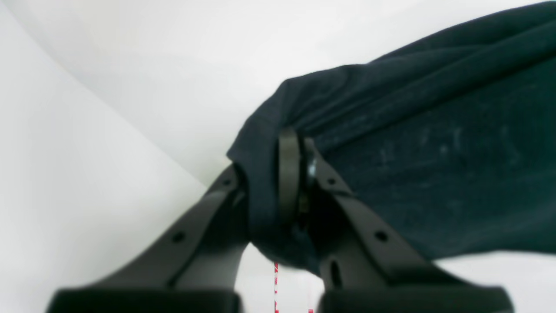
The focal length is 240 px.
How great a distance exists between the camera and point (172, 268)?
0.178 ft

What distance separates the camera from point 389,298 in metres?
0.042

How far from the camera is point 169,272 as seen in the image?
0.173 feet

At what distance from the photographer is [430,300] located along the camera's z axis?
0.135 feet

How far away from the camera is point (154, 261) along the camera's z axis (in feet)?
0.184

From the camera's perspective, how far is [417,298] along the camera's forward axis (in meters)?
0.041

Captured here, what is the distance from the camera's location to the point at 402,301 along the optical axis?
0.042m

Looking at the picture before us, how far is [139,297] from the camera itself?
1.62 inches
